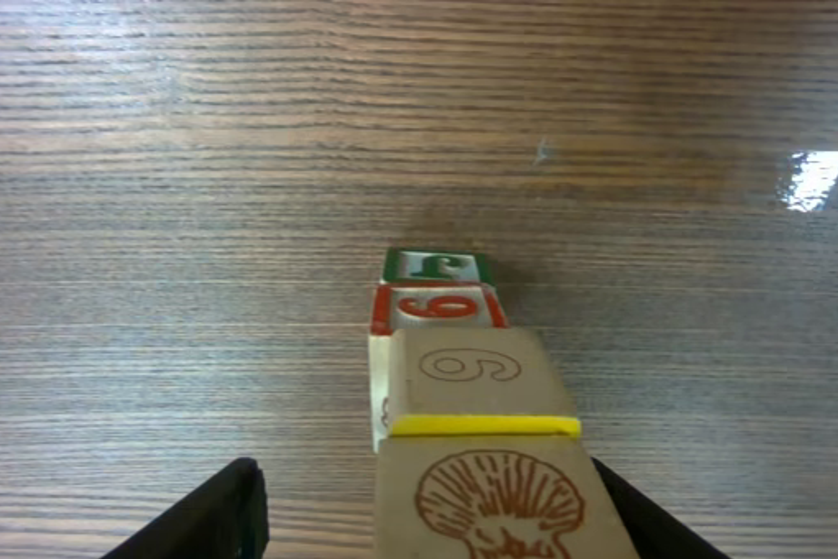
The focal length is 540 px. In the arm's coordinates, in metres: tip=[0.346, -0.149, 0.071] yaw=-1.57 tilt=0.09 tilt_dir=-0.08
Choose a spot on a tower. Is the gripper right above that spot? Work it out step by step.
Tower: at (446, 387)
Going straight down, the gripper lands at: (416, 309)
Gap right in the picture ≈ 0.005 m
Gap up in the picture ≈ 0.020 m (measured in the arm's xy plane; from this camera angle, the point appears below the landing spot)
Picture right, in the arm's axes = (cos(yaw), sin(yaw)) = (cos(-1.57), sin(-1.57)) = (0.001, -1.000)
Picture up, in the arm's axes = (-sin(yaw), cos(yaw)) = (1.000, 0.001)
Move = gap right · picture right + gap up · picture up = 0.005 · (0.001, -1.000) + 0.020 · (1.000, 0.001) = (0.020, -0.005) m
Target = tip + move = (0.346, -0.149) + (0.020, -0.005) = (0.366, -0.154) m
Length of the move = √(0.020² + (-0.005)²) = 0.021 m
Lined up (within 0.02 m)? 0.021 ≥ 0.02, so no
